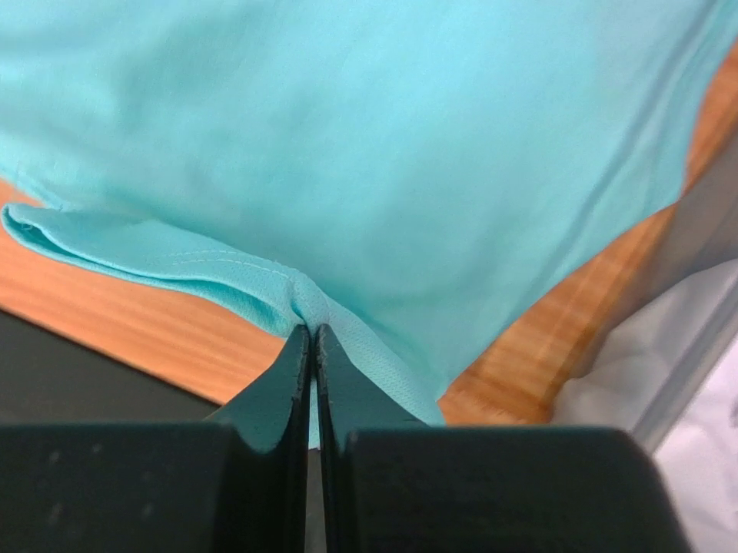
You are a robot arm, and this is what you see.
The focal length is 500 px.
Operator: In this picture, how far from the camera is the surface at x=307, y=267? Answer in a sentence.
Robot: The estimated depth of the surface at x=307, y=267 from the camera is 0.229 m.
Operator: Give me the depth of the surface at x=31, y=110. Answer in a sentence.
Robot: Relative to the camera, the surface at x=31, y=110 sits at a depth of 0.191 m.
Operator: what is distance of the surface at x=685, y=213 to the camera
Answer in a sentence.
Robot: The estimated depth of the surface at x=685, y=213 from the camera is 0.253 m.
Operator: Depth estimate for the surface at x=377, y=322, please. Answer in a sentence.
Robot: Measured from the camera, the surface at x=377, y=322 is 0.241 m away.
